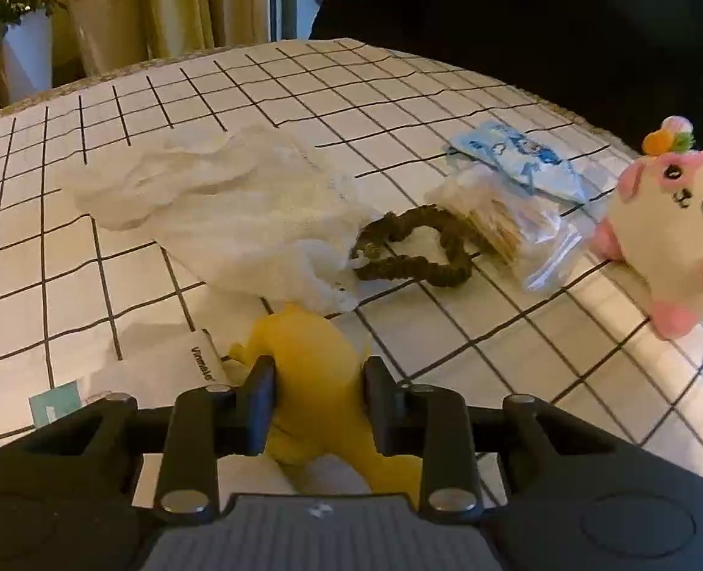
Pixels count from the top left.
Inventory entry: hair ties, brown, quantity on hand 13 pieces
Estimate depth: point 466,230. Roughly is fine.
26 cm

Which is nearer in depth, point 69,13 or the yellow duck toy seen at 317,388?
the yellow duck toy seen at 317,388

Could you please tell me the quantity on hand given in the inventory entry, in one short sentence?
The quantity on hand is 13 pieces.

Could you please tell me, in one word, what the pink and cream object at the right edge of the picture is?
Toy

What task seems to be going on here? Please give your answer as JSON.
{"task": "grasping a soft yellow object with a gripper"}

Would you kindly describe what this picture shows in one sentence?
A dark two-jawed gripper is around a soft yellow object above a white cloth with a black grid pattern, with a crumpled white cloth, a brown ring-shaped band, small packets and a pink and cream toy nearby.

